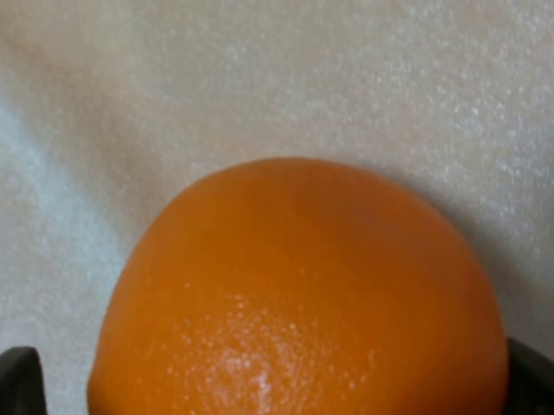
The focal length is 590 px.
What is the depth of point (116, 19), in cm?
13.3
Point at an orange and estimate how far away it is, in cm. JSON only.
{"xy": [303, 319], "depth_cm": 8.9}
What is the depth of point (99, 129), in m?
0.14
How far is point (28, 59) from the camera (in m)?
0.14
